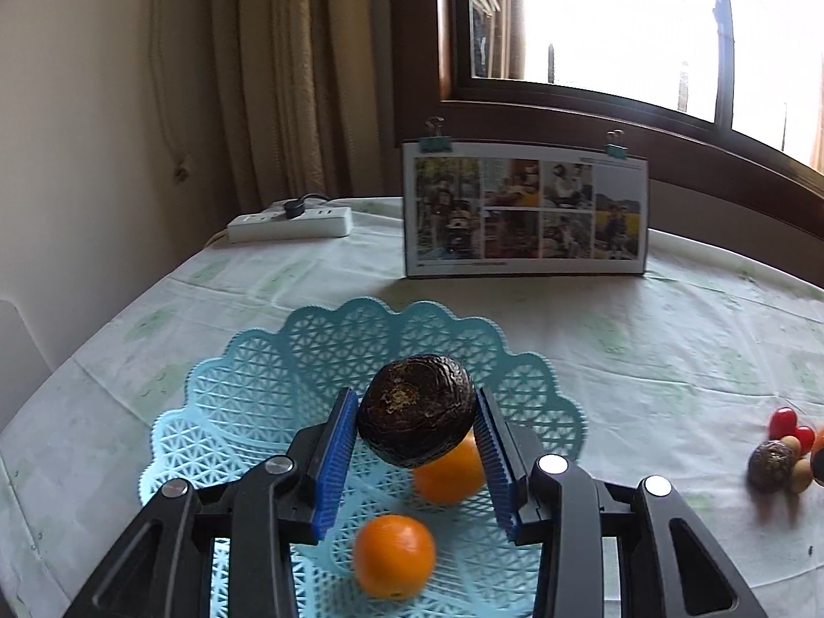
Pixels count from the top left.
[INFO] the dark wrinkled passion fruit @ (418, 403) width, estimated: 4.1 centimeters.
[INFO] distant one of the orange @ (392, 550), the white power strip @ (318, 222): The white power strip.
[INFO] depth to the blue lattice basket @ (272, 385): 21.6 centimeters.
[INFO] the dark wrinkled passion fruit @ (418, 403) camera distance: 11.0 centimeters.
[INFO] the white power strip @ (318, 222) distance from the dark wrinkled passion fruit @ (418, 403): 40.9 centimeters.
